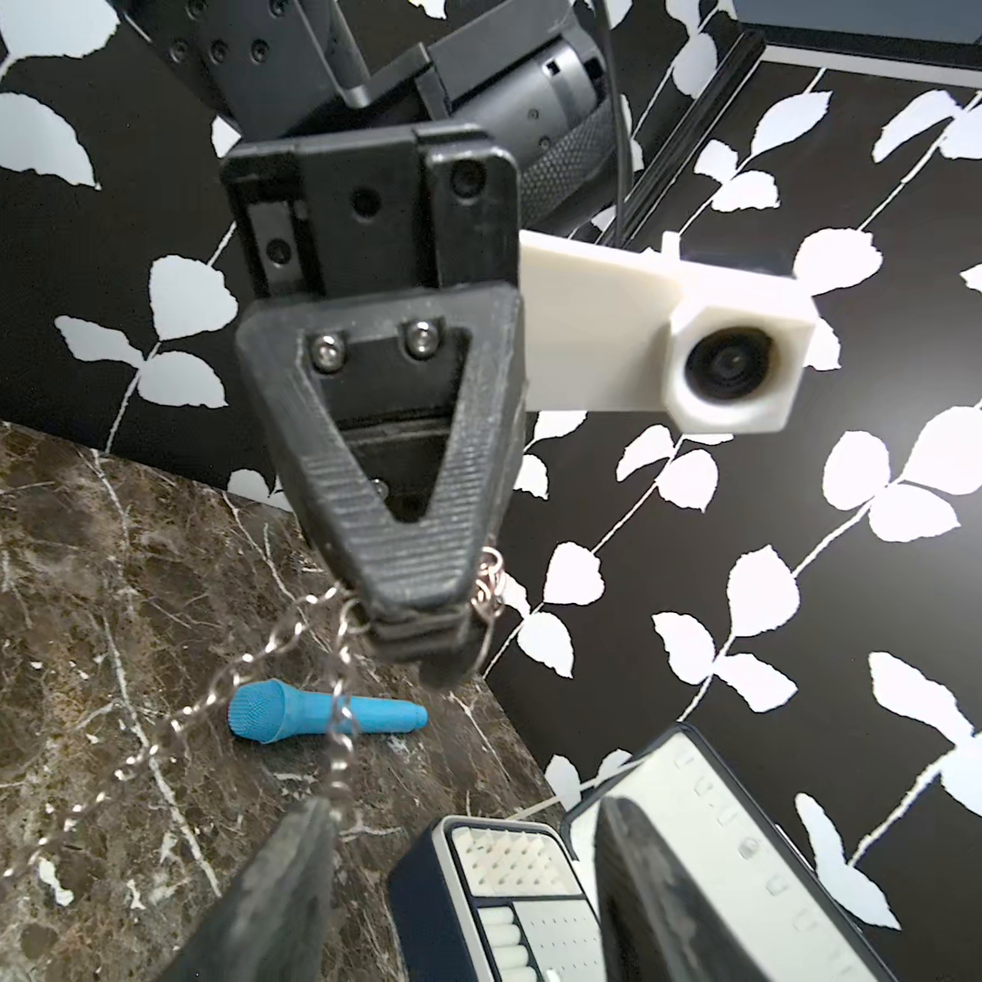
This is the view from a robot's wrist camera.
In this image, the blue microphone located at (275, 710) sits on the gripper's left.
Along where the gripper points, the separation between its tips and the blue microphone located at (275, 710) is 27.5 cm.
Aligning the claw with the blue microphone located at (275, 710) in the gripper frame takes 15.3 cm left and 26.0 cm down.
